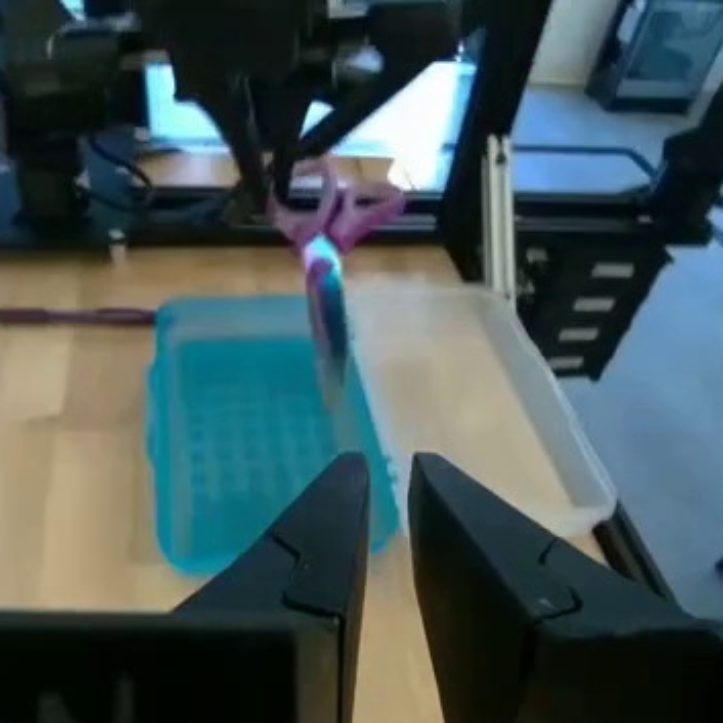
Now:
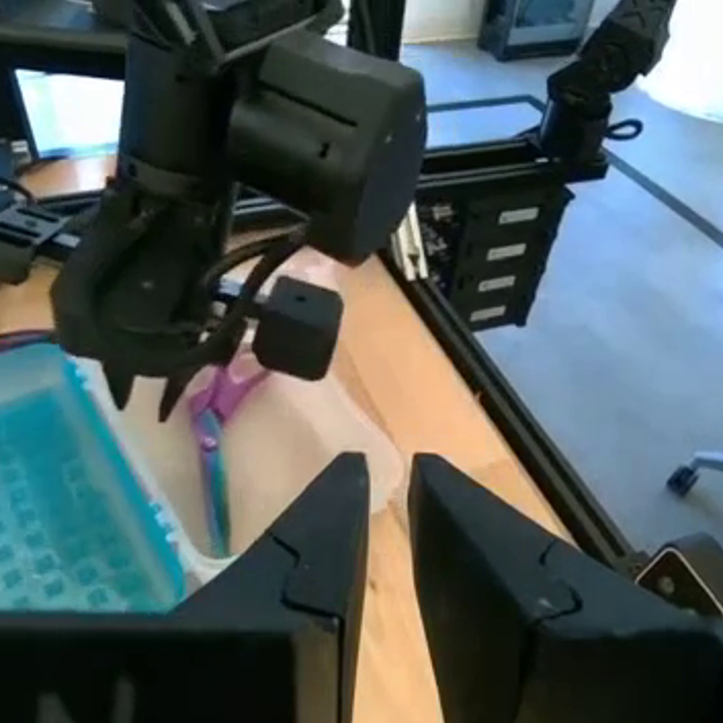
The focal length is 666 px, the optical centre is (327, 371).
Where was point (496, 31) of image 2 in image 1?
[605, 80]
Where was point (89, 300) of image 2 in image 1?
moved
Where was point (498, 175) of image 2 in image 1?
[597, 228]
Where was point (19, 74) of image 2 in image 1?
[149, 67]
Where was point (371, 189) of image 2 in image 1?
moved
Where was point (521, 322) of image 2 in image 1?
[595, 377]
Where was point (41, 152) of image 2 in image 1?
[161, 143]
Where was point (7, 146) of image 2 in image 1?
[131, 132]
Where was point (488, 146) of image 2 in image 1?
[591, 198]
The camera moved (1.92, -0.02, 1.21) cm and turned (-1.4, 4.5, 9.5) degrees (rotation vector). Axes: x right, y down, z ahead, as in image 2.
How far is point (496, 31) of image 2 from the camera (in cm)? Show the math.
In image 1: (605, 80)
Lens distortion: small
Corrected for the turn = (605, 80) rotated by (1.4, -4.5, -9.5) degrees = (497, 31)
Shift in x = 497 − 496 = 1 px, too small to triangulate
Estimated depth ≈ 329.8 cm
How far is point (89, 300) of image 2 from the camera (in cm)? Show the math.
In image 1: it moved, so can't triangulate
Estimated depth ≈ 27.0 cm
